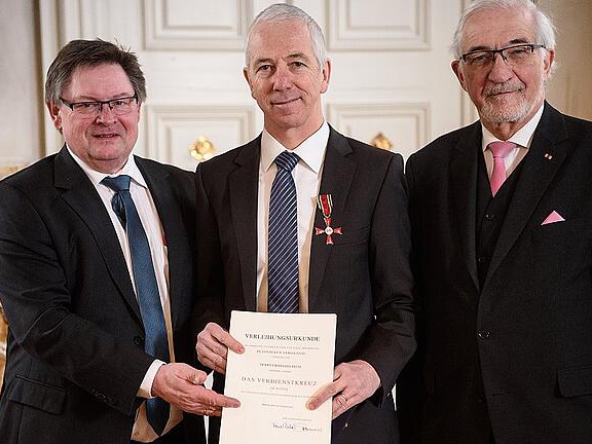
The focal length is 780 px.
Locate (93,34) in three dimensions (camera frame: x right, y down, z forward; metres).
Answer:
(-0.91, -0.84, 3.50)

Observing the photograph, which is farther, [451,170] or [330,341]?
[451,170]

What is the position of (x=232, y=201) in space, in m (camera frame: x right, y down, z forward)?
(-0.15, -0.05, 1.90)

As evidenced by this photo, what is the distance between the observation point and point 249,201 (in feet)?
6.18

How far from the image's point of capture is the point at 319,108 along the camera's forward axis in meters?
1.90

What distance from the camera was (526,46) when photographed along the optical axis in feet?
6.12

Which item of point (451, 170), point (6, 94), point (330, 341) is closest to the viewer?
point (330, 341)

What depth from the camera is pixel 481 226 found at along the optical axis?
187 centimetres

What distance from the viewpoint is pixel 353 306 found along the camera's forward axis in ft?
6.01

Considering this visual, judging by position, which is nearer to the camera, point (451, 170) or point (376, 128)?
point (451, 170)

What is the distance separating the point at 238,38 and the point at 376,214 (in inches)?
78.5

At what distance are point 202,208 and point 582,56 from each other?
2.55 m

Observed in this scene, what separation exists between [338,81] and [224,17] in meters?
0.61

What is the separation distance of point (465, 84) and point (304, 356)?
817mm

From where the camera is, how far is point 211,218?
1956 millimetres

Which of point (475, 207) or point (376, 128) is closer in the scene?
point (475, 207)

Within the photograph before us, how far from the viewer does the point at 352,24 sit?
3.71 meters

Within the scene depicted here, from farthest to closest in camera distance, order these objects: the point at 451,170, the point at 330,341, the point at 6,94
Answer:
the point at 6,94 → the point at 451,170 → the point at 330,341

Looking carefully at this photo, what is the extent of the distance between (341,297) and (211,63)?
6.80 ft

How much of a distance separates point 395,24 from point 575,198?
217 cm

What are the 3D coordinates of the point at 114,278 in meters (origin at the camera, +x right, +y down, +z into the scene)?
(-0.43, 0.13, 1.85)

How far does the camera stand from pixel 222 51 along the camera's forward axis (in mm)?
3609

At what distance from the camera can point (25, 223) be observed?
185 cm
